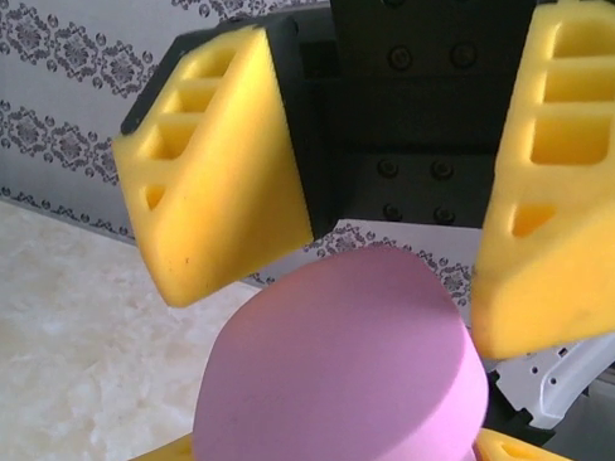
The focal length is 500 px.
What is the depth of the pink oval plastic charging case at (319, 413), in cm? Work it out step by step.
True span ≈ 4.1 cm
Edge pixels: (195, 419), (485, 406)
Span in the image = √((485 − 195)² + (419 − 406)²) = 290 px
Distance from the camera = focal length × true span ÷ span in the image = 500 × 4.1 ÷ 290 = 7.1 cm
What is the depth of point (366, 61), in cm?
13.0
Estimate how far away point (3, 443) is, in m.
0.41
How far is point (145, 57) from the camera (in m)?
0.63
